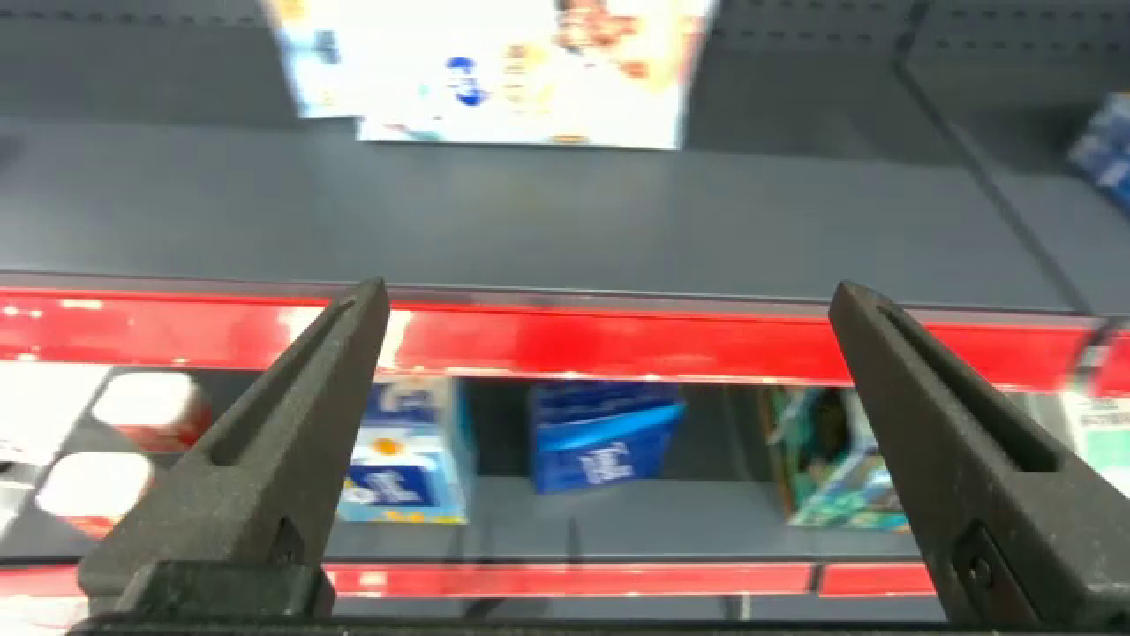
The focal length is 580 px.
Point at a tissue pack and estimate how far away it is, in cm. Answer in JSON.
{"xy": [495, 71], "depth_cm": 33.7}
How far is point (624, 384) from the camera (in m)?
0.576
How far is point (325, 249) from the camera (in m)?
0.313
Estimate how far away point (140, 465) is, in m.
0.586
